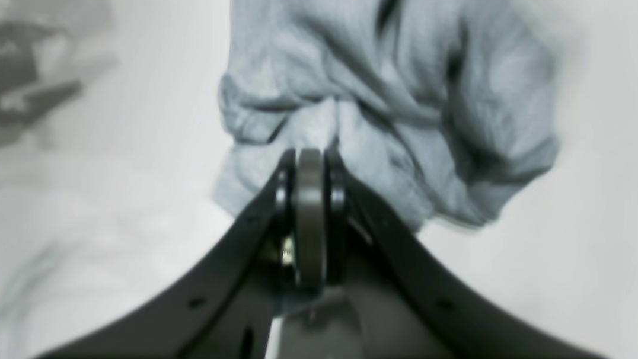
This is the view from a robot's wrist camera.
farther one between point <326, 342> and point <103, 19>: Point <103, 19>.
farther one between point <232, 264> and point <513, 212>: Point <513, 212>.
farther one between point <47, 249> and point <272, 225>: Point <47, 249>.
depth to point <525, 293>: 231 millimeters.
